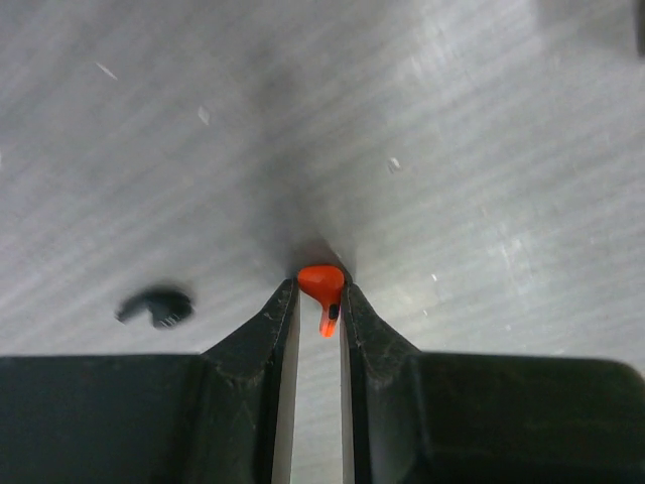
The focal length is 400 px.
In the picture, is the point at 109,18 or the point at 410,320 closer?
the point at 109,18

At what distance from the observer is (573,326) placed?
0.546 feet

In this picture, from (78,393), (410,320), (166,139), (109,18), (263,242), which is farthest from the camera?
(410,320)

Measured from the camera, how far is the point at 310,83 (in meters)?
0.097

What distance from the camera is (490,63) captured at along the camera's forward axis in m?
0.093

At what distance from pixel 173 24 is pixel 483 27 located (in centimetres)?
7.0

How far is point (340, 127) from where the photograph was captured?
10.5 cm

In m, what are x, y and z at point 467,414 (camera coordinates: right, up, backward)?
(0.012, -0.014, -0.032)

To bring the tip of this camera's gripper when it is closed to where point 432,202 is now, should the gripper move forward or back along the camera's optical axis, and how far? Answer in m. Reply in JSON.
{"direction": "back", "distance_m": 0.027}

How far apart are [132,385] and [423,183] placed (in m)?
0.101

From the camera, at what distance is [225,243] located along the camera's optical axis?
0.135m

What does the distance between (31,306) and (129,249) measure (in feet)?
0.206

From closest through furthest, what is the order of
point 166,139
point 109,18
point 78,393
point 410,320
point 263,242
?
point 78,393
point 109,18
point 166,139
point 263,242
point 410,320

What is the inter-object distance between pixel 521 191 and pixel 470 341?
82 millimetres

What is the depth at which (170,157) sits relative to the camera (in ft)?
0.369

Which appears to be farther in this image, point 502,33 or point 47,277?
point 47,277

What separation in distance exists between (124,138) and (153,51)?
27mm

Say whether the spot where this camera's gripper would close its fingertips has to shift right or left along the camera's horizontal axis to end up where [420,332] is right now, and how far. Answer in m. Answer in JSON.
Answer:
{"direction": "right", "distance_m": 0.045}

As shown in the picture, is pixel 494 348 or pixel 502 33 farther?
pixel 494 348

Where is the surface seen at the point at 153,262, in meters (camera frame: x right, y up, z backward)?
(-0.061, -0.007, -0.143)

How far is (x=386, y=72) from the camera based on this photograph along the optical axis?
0.095 metres

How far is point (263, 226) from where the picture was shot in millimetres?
130

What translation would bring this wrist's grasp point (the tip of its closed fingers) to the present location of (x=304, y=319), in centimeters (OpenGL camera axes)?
(-0.5, -1.5, -1.6)

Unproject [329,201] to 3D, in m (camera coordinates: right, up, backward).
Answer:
(0.002, 0.013, -0.122)

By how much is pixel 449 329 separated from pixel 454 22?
0.398 feet

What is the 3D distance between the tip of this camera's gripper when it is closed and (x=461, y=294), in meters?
0.056

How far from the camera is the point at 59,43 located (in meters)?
0.091
